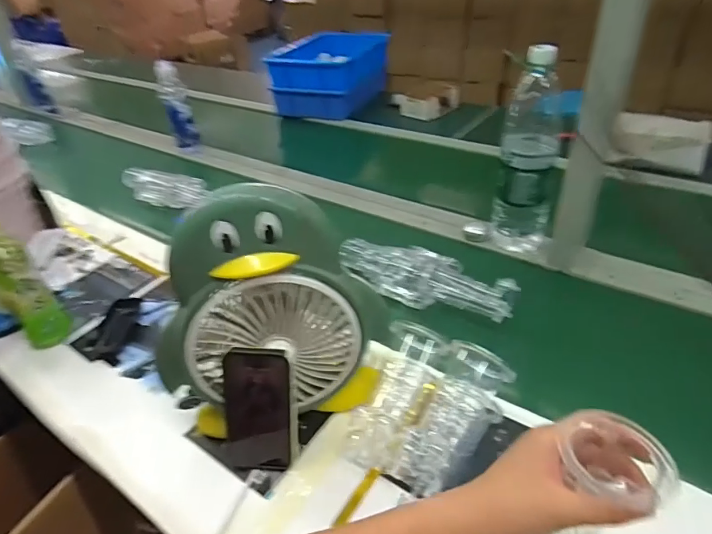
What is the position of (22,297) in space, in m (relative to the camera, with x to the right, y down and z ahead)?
(-0.476, 0.044, 0.651)

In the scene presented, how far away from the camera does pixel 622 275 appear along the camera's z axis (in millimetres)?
741

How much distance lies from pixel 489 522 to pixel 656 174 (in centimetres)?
104.3

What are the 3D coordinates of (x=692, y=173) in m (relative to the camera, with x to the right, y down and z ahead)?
(0.719, -0.199, 0.979)

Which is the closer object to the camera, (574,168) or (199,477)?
(199,477)

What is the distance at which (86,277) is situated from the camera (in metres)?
0.840

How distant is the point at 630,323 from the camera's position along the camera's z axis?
2.232 ft

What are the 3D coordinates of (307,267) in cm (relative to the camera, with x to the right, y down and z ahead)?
(-5.0, 0.1, 46.4)

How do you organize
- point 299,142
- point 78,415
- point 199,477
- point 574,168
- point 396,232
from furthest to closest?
point 299,142, point 396,232, point 574,168, point 78,415, point 199,477

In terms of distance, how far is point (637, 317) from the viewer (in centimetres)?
67.0

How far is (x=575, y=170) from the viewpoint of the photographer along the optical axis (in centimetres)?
68.4

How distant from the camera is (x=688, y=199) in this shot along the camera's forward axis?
1025mm

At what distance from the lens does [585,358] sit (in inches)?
29.51

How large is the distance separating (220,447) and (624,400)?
1.944ft

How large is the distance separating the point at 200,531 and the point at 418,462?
9.31 inches

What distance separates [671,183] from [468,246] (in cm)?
56.1

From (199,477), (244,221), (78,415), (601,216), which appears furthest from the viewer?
(601,216)

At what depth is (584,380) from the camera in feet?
2.473

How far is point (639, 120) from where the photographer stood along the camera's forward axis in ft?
3.663

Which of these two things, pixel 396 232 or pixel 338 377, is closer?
pixel 338 377

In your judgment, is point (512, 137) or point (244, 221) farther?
point (512, 137)

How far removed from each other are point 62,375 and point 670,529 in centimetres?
74.9

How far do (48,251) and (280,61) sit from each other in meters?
0.811
